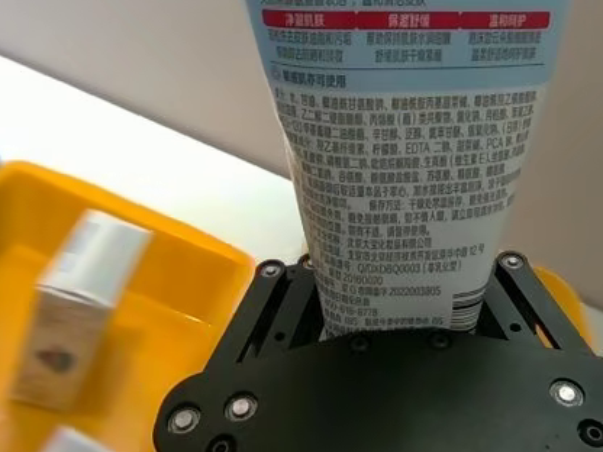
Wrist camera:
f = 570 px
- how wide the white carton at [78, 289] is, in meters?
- Roughly 0.033 meters.
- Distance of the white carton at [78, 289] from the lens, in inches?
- Roughly 10.0 inches.
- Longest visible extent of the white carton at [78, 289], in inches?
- Roughly 4.2 inches.
